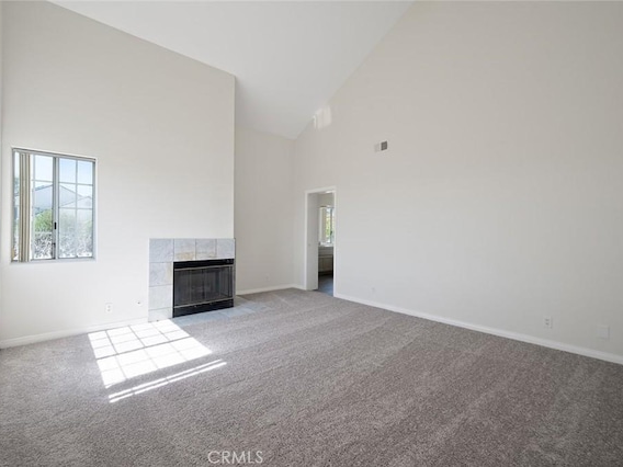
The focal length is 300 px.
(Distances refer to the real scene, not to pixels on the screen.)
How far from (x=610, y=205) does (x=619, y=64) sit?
139 centimetres

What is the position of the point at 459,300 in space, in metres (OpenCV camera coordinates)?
(2.03, 0.94, 4.29)

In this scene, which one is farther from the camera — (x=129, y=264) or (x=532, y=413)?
(x=129, y=264)

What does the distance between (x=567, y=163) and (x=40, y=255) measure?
6070 millimetres

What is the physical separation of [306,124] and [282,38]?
2144mm

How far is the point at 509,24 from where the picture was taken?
3.79m

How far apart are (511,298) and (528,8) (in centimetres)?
343

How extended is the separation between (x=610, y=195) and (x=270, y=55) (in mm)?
4692

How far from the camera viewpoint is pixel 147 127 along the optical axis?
4.04 metres

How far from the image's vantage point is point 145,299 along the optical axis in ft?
13.4

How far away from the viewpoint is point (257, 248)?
20.6 feet

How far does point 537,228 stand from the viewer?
3.63 metres

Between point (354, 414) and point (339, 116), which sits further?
point (339, 116)

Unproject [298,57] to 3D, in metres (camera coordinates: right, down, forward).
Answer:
(-0.22, -2.90, 4.97)

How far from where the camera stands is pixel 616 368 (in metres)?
3.03

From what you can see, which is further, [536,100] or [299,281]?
[299,281]

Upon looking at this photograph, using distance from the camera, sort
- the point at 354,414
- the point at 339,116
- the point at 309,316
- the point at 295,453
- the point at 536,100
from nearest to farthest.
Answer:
the point at 295,453
the point at 354,414
the point at 536,100
the point at 309,316
the point at 339,116

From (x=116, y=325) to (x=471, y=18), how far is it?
6176 millimetres

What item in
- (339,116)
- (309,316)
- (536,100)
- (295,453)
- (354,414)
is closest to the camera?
(295,453)

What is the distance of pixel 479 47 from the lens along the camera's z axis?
4.05 m

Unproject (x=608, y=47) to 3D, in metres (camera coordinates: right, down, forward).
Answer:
(2.97, -1.87, 3.19)

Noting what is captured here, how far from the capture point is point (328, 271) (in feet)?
30.0

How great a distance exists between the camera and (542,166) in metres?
3.60
